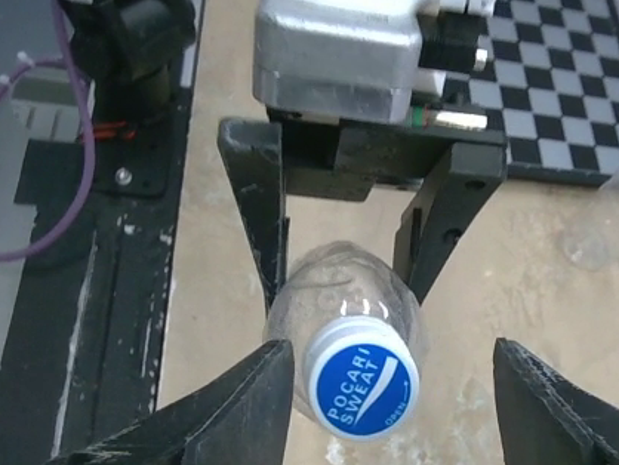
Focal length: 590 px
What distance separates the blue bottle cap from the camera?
15 cm
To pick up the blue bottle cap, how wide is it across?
3 cm
